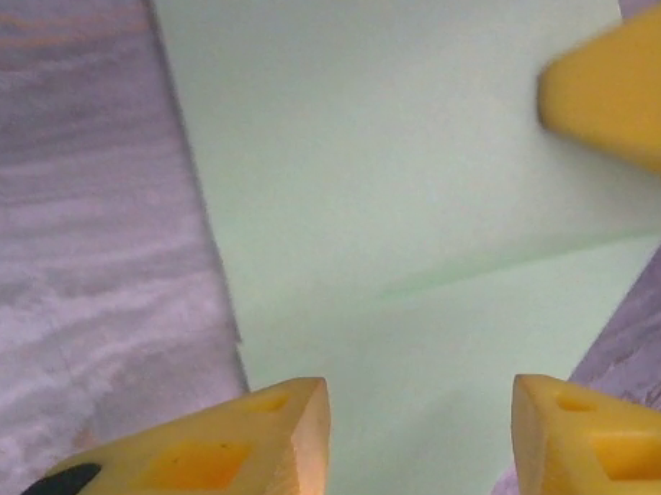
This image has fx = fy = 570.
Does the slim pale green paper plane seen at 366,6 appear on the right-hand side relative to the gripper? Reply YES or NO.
NO
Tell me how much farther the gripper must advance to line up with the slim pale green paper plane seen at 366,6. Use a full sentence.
Measured along the approach axis, the fingertips are short of the slim pale green paper plane seen at 366,6 by 6.8 cm.
